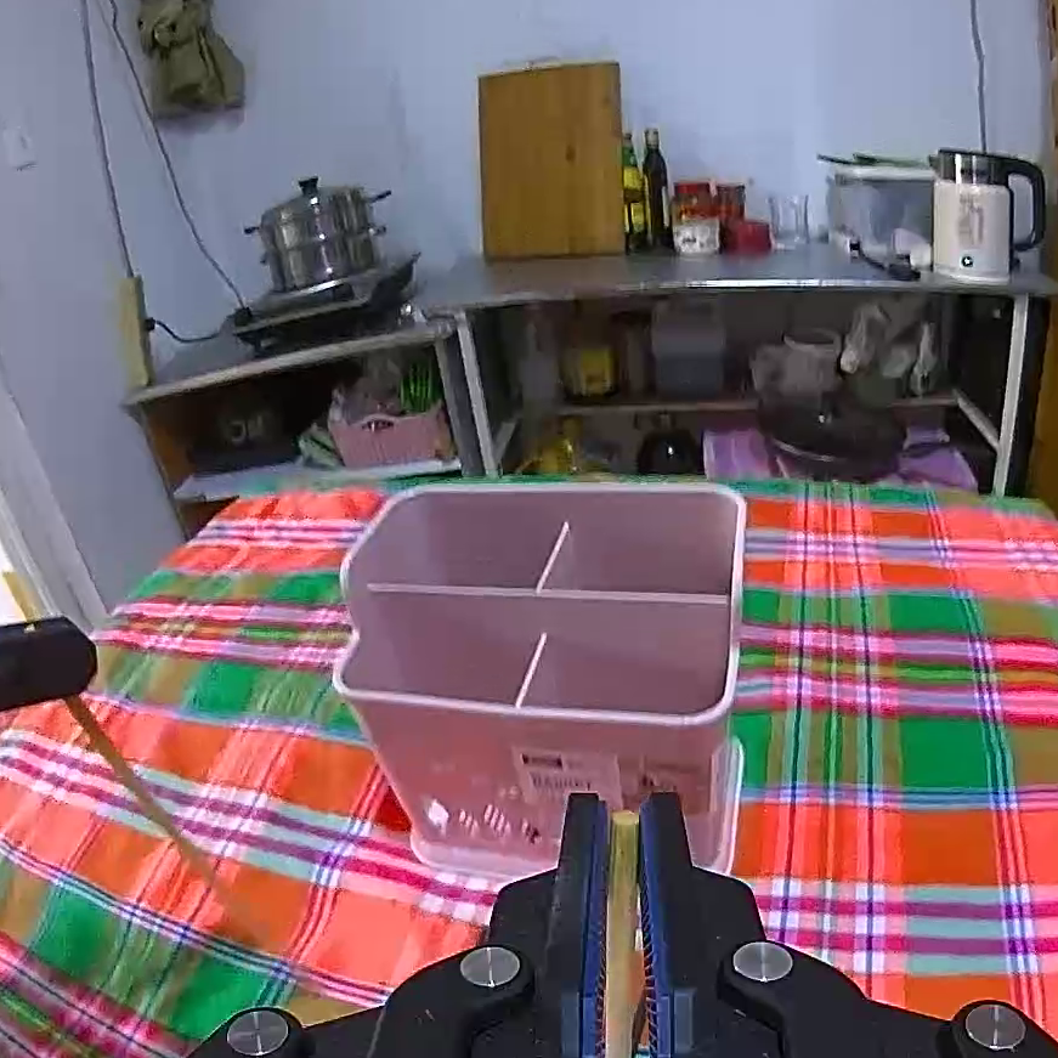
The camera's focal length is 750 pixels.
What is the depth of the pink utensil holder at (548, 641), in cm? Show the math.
Actual span ≈ 15.2 cm
Edges: (334, 682), (737, 680)
Apparent span = √((737 - 334)² + (682 - 680)²) = 403 px
Distance from the camera = focal length · actual span / apparent span = 750 · 15.2 / 403 = 28.3 cm
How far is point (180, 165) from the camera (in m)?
1.283
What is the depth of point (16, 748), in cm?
40.1
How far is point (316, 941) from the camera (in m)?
0.291
